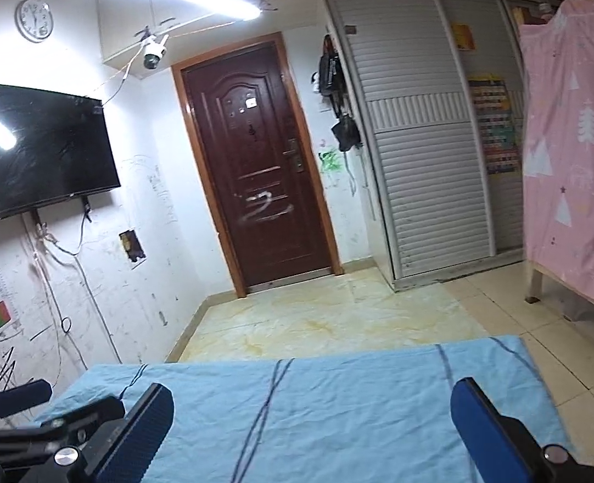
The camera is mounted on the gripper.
the TV near (44, 151) distance to camera:
1.10 m
depth to the surface at (301, 35):
2.29 m
measured depth of the brown door near (262, 162):
2.59 m
Distance (the TV near (44, 151), the surface at (237, 160)):
1.62 m
camera depth of the surface at (301, 190):
2.63 m
distance between the brown door near (262, 162) and the surface at (529, 162):
1.88 m
dist the surface at (420, 335) to the surface at (211, 20):
2.24 m
